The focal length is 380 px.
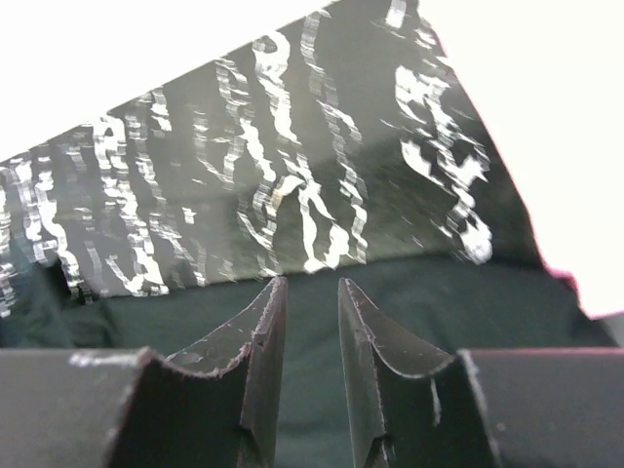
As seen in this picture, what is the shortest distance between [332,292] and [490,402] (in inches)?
11.75

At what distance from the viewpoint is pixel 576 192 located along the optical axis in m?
0.23

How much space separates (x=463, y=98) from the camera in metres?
0.27

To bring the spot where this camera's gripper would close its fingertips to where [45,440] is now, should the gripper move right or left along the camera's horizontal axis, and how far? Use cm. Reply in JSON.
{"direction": "left", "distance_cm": 2.0}

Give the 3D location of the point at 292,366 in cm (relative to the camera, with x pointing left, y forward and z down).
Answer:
(2.2, 35.5, 11.9)

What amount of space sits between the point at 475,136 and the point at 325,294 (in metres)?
0.17

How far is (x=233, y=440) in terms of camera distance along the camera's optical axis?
63 mm

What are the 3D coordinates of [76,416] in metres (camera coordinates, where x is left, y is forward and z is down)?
(0.020, 0.031, 0.015)

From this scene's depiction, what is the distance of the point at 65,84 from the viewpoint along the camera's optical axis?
42.4 centimetres

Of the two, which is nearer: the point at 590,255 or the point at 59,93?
the point at 590,255

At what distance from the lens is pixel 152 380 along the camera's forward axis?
0.04 metres

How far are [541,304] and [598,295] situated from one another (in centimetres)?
3.5

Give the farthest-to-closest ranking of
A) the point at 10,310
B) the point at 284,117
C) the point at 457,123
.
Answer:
1. the point at 10,310
2. the point at 284,117
3. the point at 457,123

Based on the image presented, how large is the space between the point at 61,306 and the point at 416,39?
500 millimetres

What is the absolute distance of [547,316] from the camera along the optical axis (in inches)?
10.38

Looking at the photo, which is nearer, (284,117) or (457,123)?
(457,123)

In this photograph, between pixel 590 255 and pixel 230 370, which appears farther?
pixel 590 255

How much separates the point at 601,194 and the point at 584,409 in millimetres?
253

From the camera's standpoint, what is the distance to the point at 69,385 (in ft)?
0.11

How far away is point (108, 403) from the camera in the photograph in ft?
0.10

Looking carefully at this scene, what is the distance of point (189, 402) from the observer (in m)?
0.05

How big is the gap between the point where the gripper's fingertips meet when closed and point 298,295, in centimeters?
19.6

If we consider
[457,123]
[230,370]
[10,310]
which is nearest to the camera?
[230,370]

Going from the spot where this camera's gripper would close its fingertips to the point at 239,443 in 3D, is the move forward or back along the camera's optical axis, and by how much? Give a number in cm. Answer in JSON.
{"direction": "back", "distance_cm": 8.3}

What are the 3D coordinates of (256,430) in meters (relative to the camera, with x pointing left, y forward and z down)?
(0.012, 0.079, 0.040)

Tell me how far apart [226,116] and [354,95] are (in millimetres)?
122

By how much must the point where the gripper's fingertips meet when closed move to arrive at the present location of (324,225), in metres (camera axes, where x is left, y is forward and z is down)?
(-0.009, 0.174, -0.030)
